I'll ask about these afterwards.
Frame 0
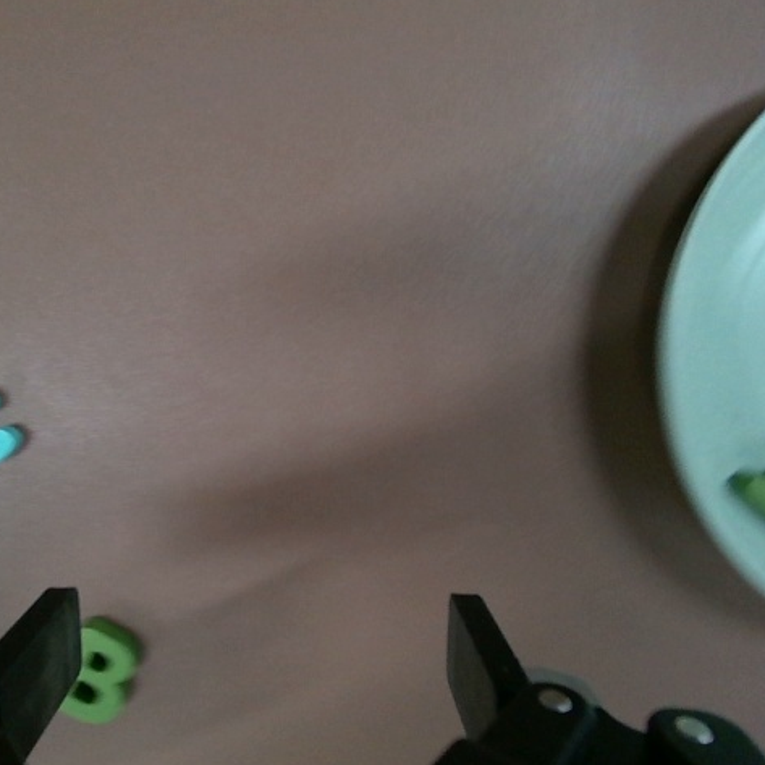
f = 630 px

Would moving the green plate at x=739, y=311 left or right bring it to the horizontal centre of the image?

left

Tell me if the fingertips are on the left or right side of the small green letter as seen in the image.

right

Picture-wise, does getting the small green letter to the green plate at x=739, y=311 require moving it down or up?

up

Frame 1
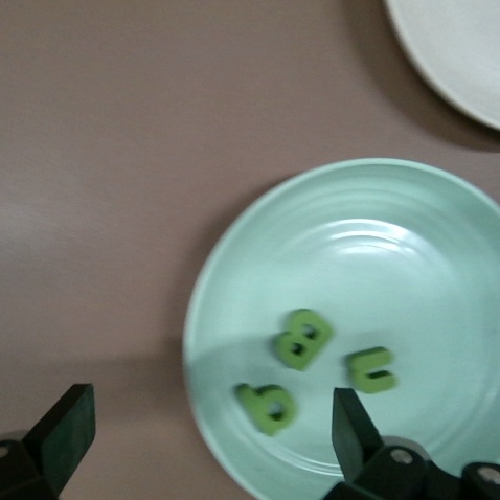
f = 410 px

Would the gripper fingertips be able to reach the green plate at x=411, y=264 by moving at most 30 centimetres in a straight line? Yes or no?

yes

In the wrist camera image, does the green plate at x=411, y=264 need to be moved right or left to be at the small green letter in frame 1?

left

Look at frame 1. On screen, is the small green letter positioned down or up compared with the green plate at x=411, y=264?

down

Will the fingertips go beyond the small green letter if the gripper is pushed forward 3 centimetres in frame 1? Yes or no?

no

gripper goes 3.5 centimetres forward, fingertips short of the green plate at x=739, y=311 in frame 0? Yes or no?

yes

